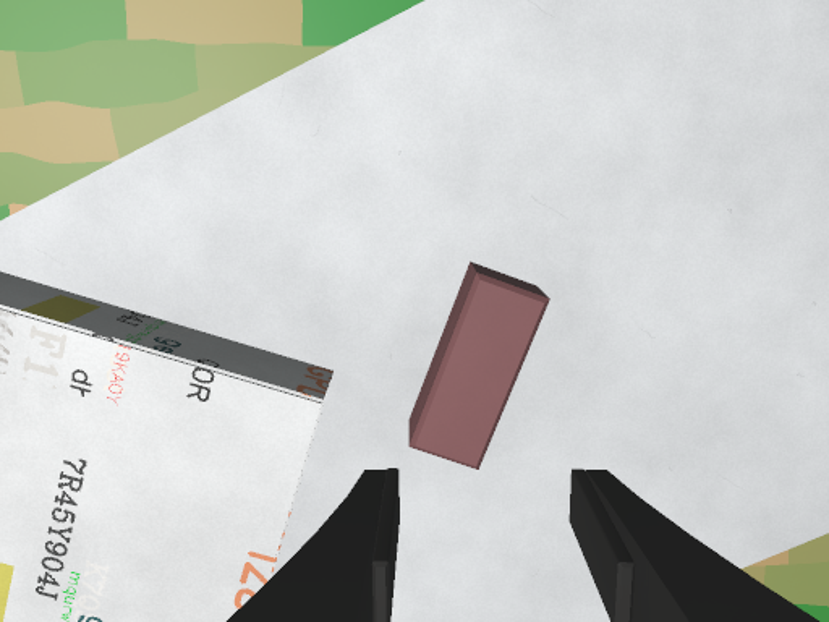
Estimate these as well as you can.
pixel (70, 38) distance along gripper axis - 0.083 m
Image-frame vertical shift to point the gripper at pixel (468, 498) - Down
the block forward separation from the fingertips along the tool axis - 0.065 m
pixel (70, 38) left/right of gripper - Left
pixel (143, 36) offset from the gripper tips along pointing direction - 0.083 m
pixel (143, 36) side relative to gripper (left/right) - Left
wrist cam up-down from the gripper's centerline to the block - Up by 0.007 m
